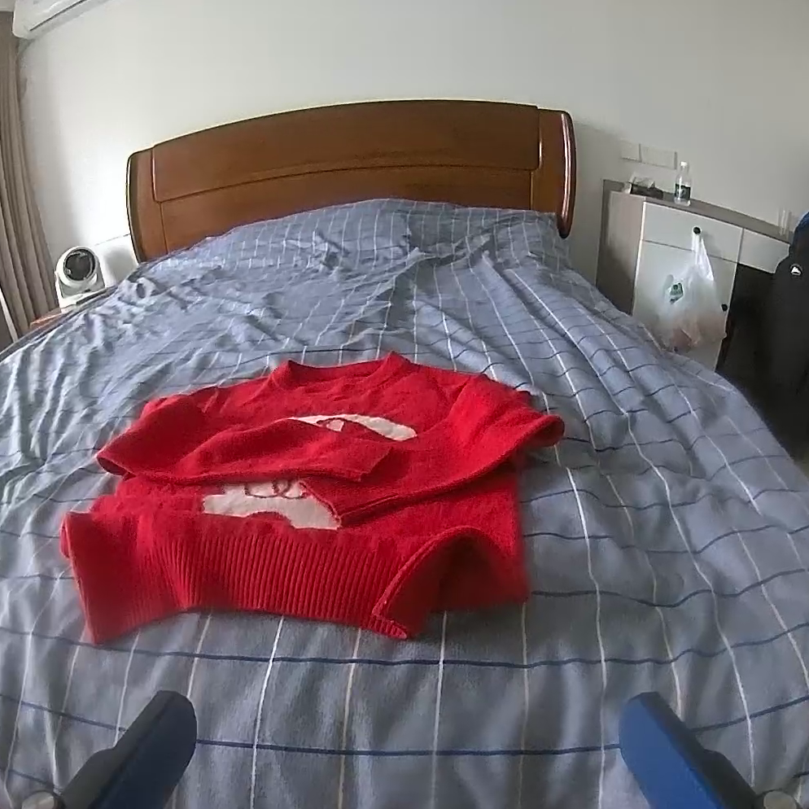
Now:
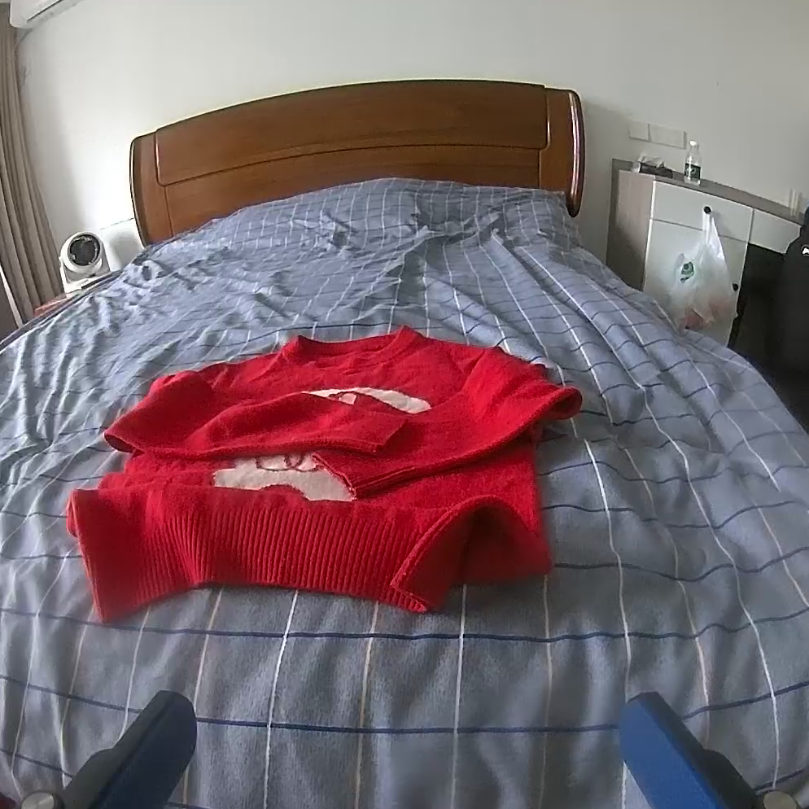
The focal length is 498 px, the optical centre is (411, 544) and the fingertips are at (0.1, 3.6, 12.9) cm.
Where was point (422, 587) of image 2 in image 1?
[403, 615]
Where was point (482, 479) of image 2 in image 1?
[464, 508]
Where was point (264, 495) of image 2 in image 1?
[251, 522]
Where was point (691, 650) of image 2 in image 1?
[666, 675]
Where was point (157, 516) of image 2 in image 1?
[147, 540]
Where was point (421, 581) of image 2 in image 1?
[402, 609]
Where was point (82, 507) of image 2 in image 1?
[75, 530]
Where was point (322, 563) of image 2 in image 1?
[307, 590]
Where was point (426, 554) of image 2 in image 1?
[407, 582]
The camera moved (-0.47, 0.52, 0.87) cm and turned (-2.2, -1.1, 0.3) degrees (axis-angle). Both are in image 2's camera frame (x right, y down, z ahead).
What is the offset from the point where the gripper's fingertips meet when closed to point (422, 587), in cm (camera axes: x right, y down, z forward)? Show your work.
Same point in image 1: (403, 615)
Lens distortion: small
Without the rotation = (403, 615) rotated by (2.2, 1.1, -0.3) degrees = (413, 596)
Parallax in x = 413 - 422 = -9 px, too small to triangulate
Depth ≈ 24.2 cm
Right of the camera = (x - centre x) · depth / focal length = (422 - 411) · 24.2 / 498 = 0.5 cm
Down from the camera = (y - centre y) · depth / focal length = (587 - 544) · 24.2 / 498 = 2.1 cm
From the fingertips = (right, down, depth) - fingertips = (0.5, 2.1, 24.2) - (0.1, 3.6, 12.9) = (0.4, -1.5, 11.3) cm
If I closed now, would that point be between the fingertips? no
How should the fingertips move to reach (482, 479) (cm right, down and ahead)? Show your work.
Same point in image 1: (464, 508)
Lens distortion: small
Without the rotation = (464, 508) rotated by (2.2, 1.1, -0.3) degrees = (474, 488)
Parallax in y = 488 - 479 = 9 px, too small to triangulate
Depth ≈ 33.0 cm
Right of the camera = (x - centre x) · depth / focal length = (482 - 411) · 33.0 / 498 = 4.7 cm
Down from the camera = (y - centre y) · depth / focal length = (479 - 544) · 33.0 / 498 = -4.3 cm
From the fingertips = (right, down, depth) - fingertips = (4.7, -4.3, 33.0) - (0.1, 3.6, 12.9) = (4.6, -7.9, 20.1) cm
If I closed now, would that point be between the fingertips? no
